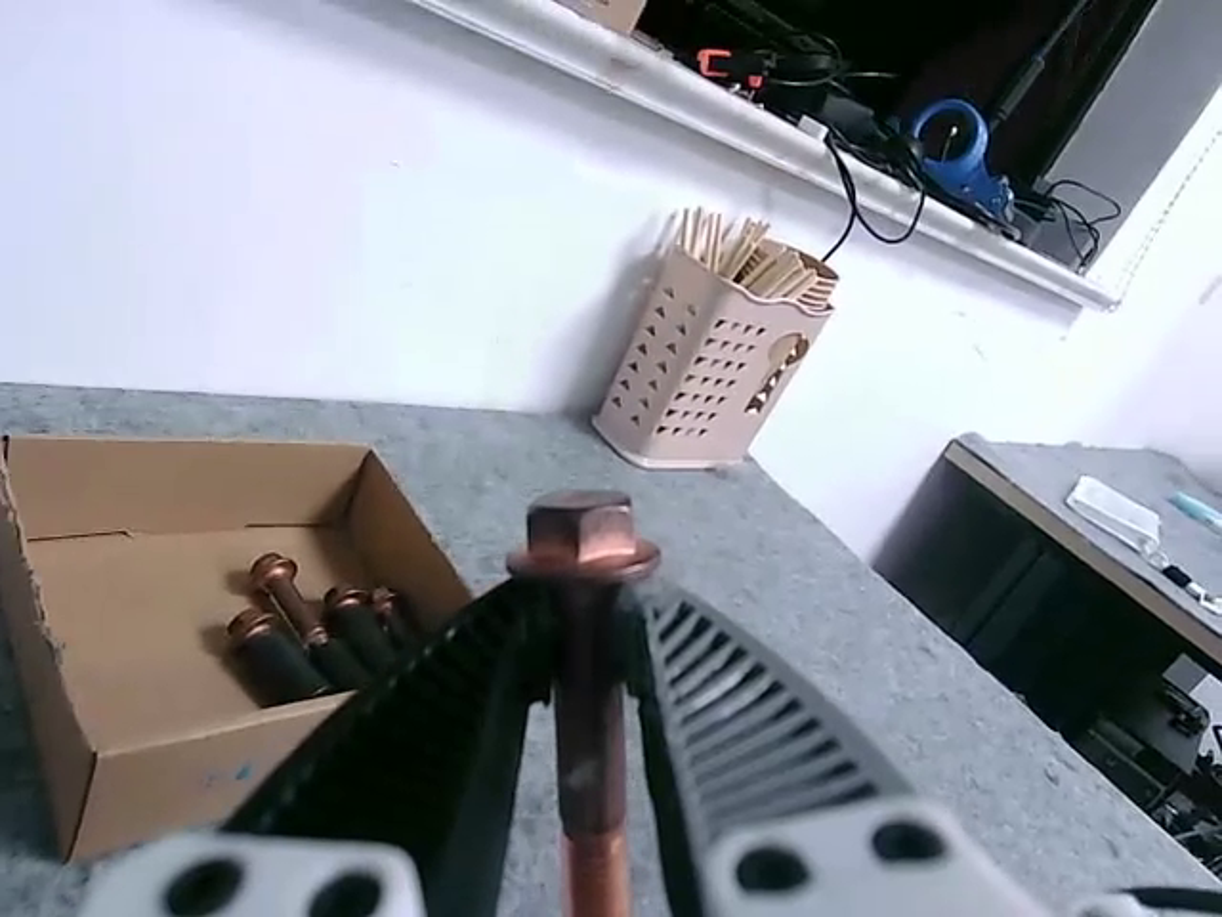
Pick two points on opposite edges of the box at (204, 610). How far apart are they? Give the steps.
True span ~ 16.3 cm
Edge pixels: (15, 655), (441, 554)
Span in pixels = sqrt((441 - 15)**2 + (655 - 554)**2) = 438 px
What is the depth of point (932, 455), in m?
1.135
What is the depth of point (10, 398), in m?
0.423
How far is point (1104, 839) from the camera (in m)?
0.543
